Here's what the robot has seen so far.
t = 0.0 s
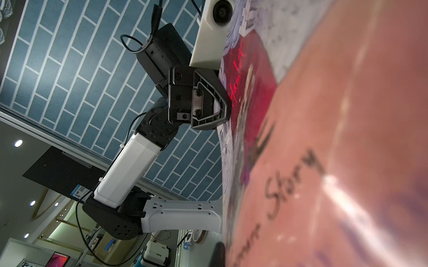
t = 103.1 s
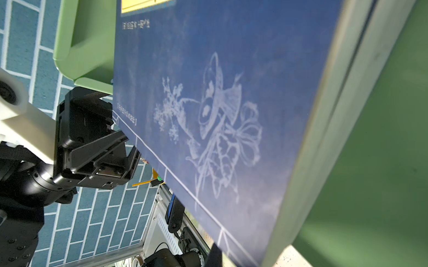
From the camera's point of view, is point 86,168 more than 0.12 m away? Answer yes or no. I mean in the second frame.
Yes.

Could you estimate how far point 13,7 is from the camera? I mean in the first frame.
~0.556 m.

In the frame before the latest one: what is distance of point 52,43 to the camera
~0.587 m.

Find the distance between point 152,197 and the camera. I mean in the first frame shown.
~0.433 m.

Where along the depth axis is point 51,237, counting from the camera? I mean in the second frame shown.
~0.567 m.

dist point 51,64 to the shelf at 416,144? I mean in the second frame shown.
~0.583 m.

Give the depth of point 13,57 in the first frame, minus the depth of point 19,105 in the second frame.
0.430 m.

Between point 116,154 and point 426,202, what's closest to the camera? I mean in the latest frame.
Point 426,202.

